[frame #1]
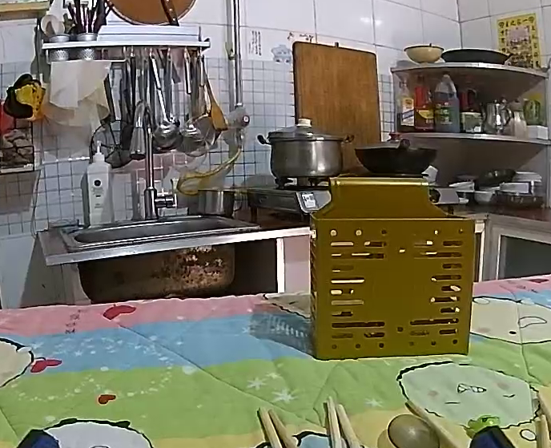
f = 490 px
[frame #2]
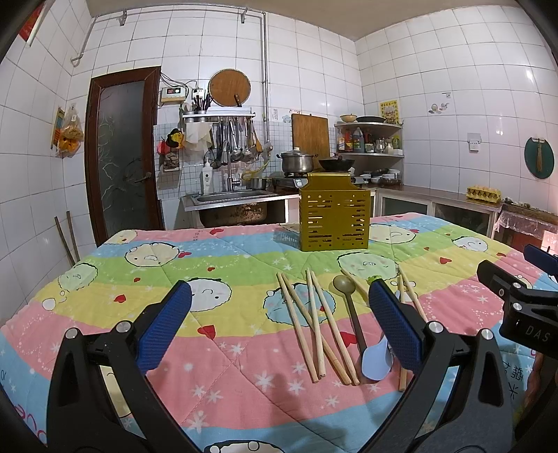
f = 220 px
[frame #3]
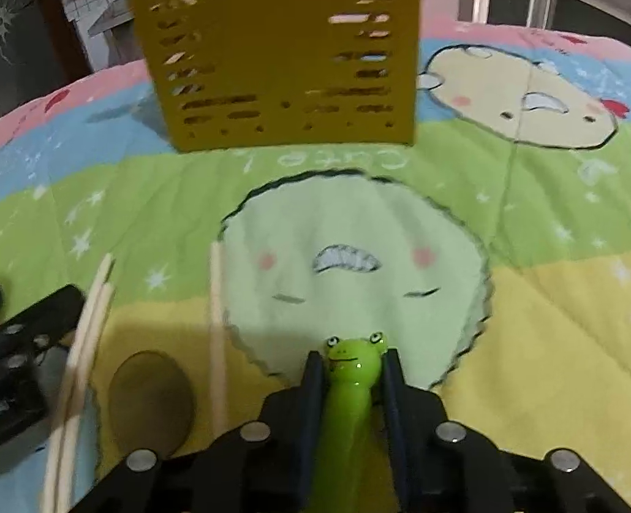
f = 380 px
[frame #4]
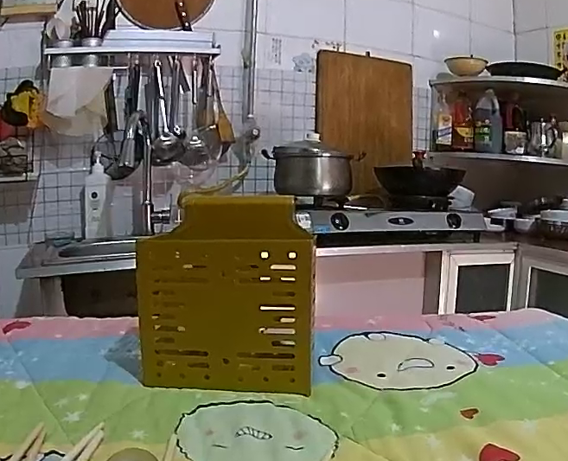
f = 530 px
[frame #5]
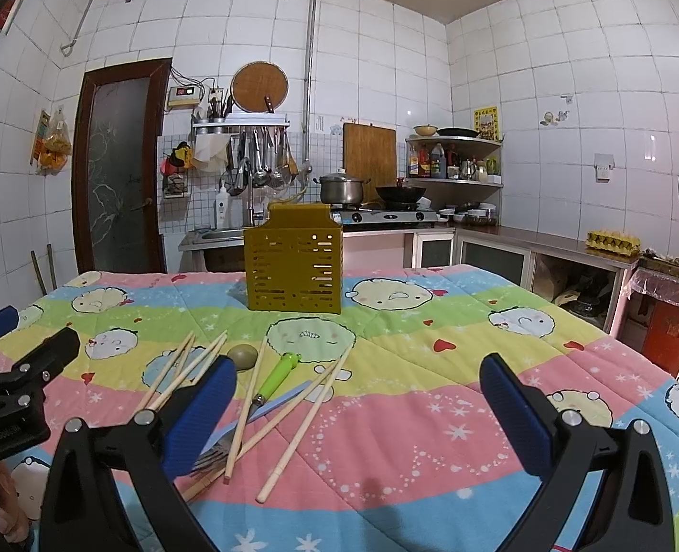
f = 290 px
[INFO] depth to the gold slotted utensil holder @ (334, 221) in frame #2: 44 centimeters.
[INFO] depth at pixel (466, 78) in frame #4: 206 centimeters.
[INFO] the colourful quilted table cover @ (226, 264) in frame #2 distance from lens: 39 centimeters.
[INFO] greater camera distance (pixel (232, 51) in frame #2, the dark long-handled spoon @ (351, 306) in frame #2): Pixel (232, 51) in frame #2.
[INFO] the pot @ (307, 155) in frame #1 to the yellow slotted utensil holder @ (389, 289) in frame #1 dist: 119 centimeters.
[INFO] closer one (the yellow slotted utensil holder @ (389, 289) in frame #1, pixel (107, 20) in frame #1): The yellow slotted utensil holder @ (389, 289) in frame #1.
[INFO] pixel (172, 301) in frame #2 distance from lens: 9 centimeters.
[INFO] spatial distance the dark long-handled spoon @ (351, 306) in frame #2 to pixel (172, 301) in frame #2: 23 centimeters.
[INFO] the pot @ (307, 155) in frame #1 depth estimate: 159 centimeters.
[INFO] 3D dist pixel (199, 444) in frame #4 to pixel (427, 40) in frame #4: 219 centimeters.
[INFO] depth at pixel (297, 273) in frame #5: 44 centimeters.
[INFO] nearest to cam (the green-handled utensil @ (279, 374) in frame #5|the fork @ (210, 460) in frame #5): The fork.
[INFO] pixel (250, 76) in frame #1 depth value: 189 centimeters.
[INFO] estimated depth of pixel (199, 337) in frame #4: 44 centimeters.
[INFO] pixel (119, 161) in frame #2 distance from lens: 129 centimeters.
